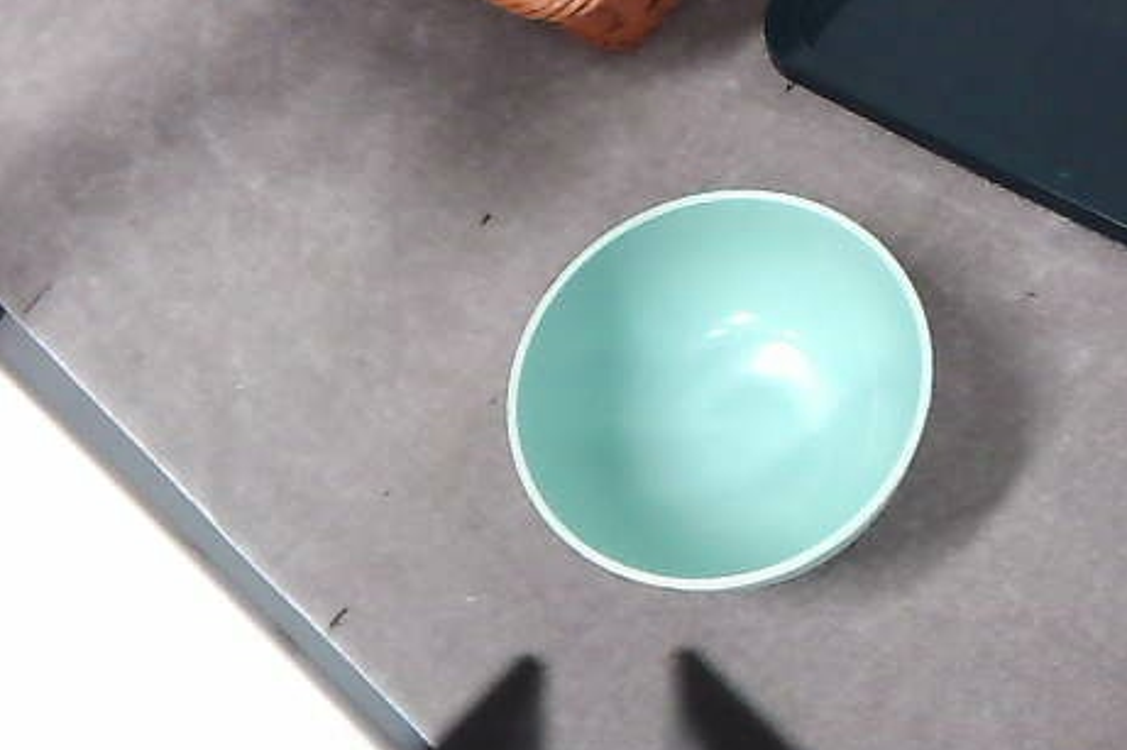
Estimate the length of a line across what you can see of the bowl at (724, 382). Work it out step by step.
Physical size ~ 12.0 cm
Edge pixels: (509, 390), (932, 390)
Apparent size = 932 - 509 = 423 px
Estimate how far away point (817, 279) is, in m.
0.33
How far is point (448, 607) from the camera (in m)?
0.37
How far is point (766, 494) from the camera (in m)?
0.34
